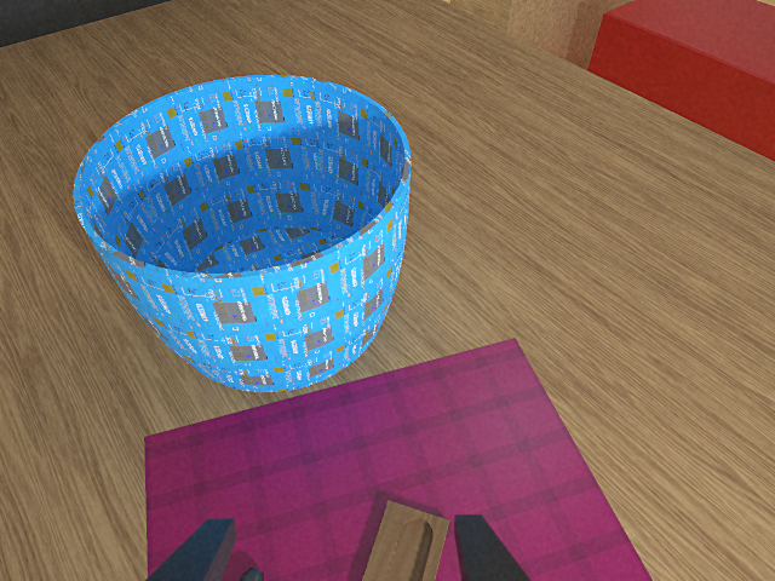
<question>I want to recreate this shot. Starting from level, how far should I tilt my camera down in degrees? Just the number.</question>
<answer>49</answer>
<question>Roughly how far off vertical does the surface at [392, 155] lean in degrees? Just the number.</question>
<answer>1</answer>
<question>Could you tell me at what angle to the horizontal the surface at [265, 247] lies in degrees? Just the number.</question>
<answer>0</answer>
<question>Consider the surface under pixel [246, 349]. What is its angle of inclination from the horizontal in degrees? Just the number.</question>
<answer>85</answer>
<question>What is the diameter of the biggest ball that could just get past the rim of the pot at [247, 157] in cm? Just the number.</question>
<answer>24</answer>
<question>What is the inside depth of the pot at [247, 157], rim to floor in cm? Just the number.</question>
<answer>17</answer>
